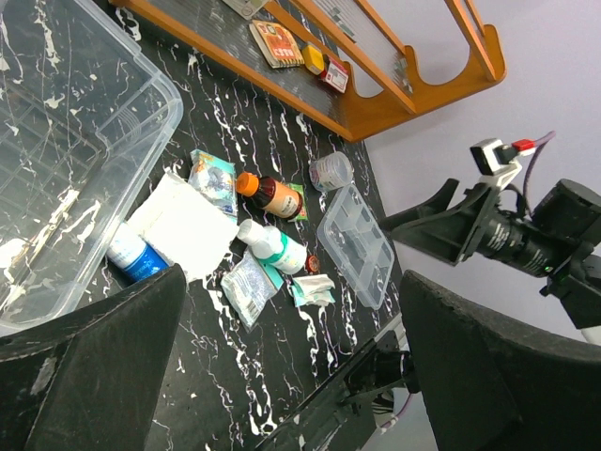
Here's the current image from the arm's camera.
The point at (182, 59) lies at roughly 475 millimeters from the camera.
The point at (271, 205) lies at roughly 498 millimeters from the camera.
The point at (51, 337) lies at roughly 77 millimeters from the camera.
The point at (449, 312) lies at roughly 98 millimeters from the camera.
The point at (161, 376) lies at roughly 126 millimeters from the camera.
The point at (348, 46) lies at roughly 495 millimeters from the camera.
